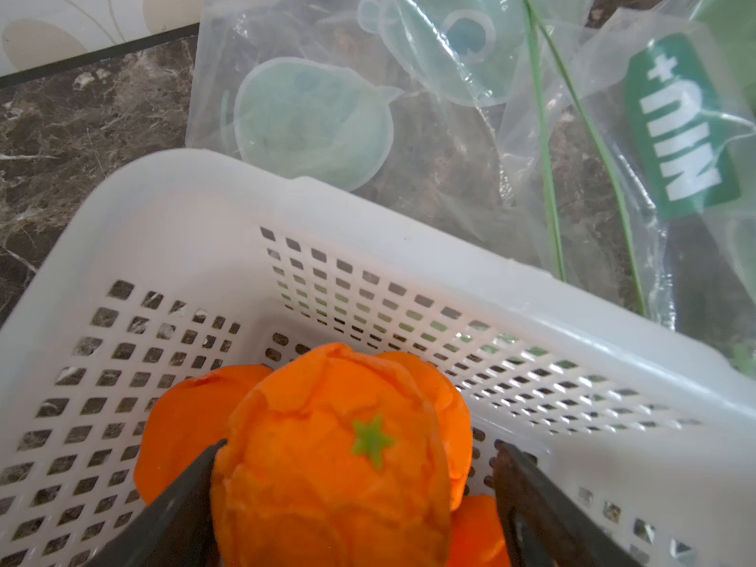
The TCP, moving up or down in the tool frame to center on the white basket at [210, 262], needs to go 4 centimetres up.
In the gripper's forward direction, the gap from the tips to the white basket measures 6 centimetres.
In the left-right direction, the orange at [189, 416] is displaced from the claw by 7 centimetres to the left.
Laterally, the white basket lies away from the gripper tips by 6 centimetres to the left.
